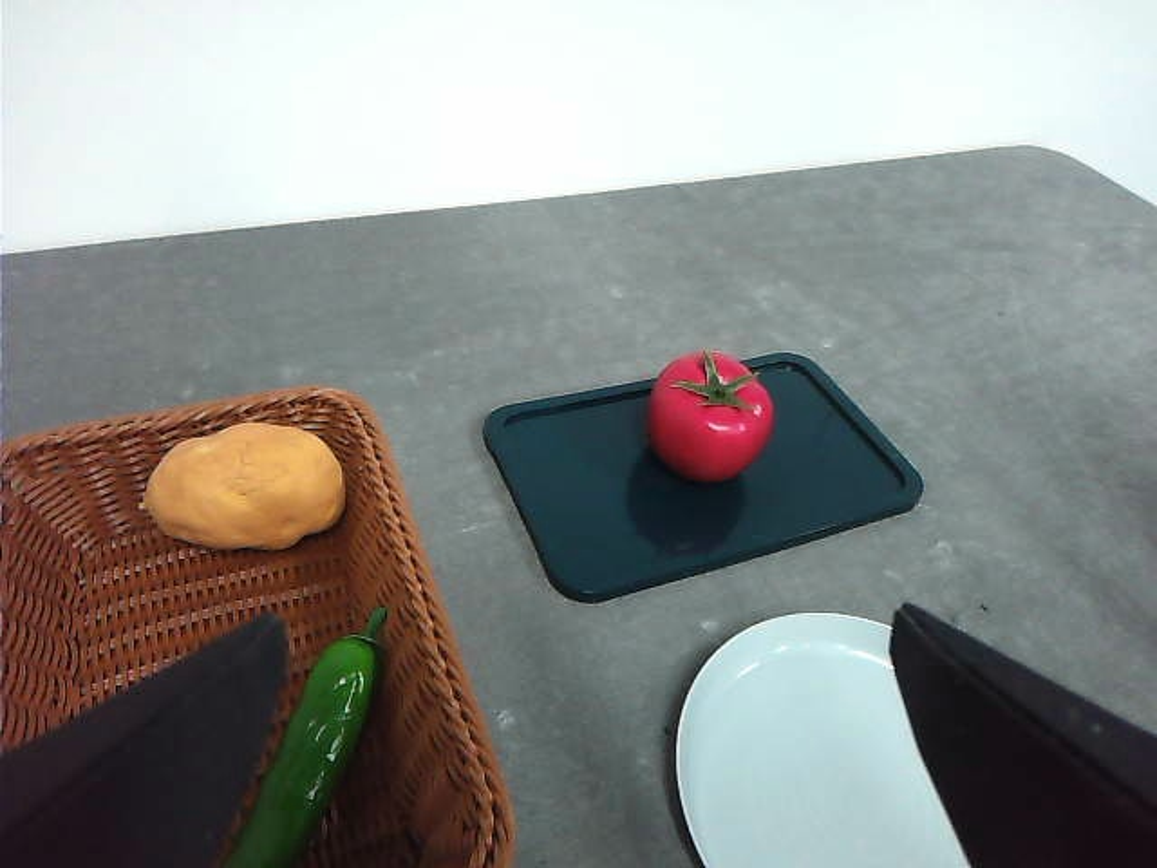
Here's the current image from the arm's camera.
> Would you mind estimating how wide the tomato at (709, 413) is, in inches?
3.3 in.
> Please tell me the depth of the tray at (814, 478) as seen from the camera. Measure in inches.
21.6 in.
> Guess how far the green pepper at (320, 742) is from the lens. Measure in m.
0.345 m.
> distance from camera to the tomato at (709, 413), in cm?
49.6 cm.
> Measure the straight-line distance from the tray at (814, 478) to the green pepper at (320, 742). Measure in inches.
13.6 in.
